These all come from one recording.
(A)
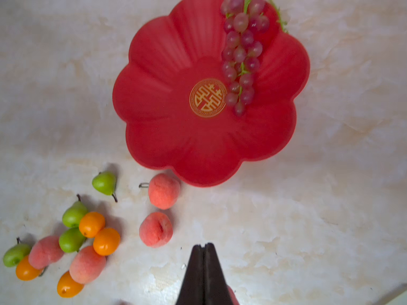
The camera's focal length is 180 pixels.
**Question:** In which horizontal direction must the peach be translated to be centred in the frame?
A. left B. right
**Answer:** B. right

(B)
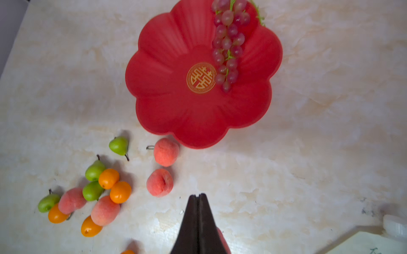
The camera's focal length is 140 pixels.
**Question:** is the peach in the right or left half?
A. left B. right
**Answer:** A. left

